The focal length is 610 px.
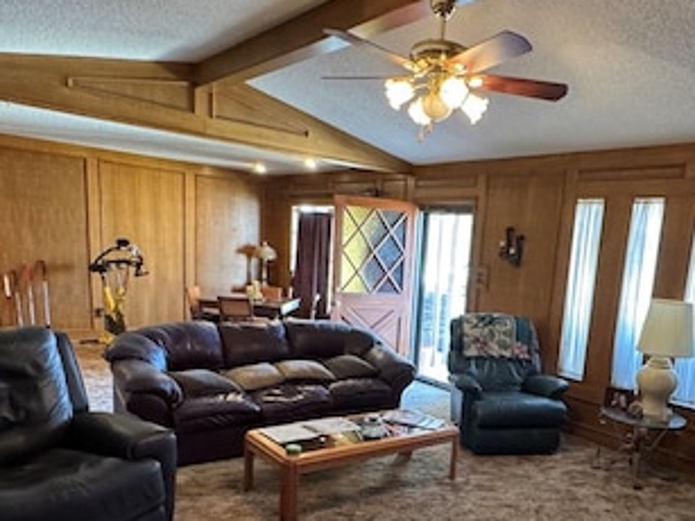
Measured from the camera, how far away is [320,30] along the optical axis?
11.9 feet

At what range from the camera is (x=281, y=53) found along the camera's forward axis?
3.96 m

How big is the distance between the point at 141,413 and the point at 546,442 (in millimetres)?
2727

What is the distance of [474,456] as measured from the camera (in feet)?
13.6

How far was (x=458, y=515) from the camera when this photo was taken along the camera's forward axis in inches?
124

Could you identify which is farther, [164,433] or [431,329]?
[431,329]

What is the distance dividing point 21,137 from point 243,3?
469 centimetres

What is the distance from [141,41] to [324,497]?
10.1 ft

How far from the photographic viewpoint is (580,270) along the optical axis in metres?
4.92

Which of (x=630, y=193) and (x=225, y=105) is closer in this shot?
(x=630, y=193)

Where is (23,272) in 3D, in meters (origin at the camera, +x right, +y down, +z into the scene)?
(-3.46, 0.24, 7.50)

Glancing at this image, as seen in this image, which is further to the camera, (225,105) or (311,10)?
(225,105)

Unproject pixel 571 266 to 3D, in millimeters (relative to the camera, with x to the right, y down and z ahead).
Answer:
(1904, 58, 4975)

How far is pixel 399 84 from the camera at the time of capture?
2.90m

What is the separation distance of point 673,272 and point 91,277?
650cm

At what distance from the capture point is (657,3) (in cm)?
283

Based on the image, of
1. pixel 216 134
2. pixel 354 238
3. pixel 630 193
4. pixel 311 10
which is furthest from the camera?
pixel 354 238

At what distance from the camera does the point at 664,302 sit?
3.73m

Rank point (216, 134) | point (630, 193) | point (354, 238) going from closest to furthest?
1. point (630, 193)
2. point (216, 134)
3. point (354, 238)

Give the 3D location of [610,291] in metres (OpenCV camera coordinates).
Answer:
(2.10, 0.25, 4.62)

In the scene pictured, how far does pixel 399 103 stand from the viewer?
296cm

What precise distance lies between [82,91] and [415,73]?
2883 mm

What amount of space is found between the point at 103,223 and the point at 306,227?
2464mm
